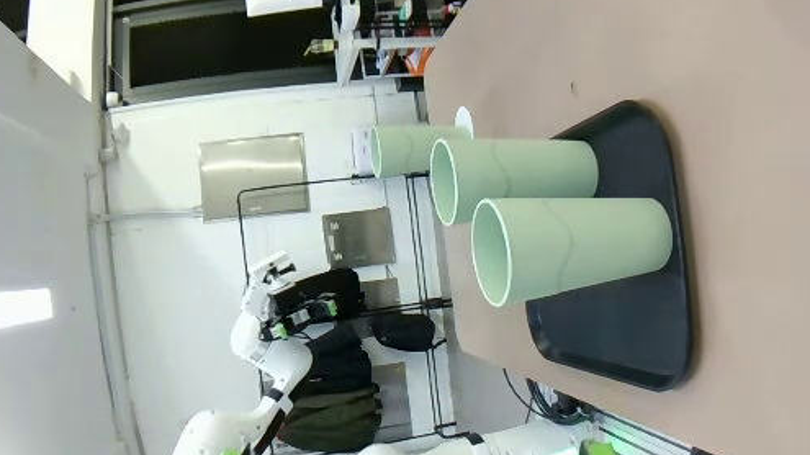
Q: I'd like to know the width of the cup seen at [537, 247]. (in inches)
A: 2.8 in
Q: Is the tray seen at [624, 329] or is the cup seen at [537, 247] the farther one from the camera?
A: the tray
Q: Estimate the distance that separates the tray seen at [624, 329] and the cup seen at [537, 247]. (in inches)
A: 7.8 in
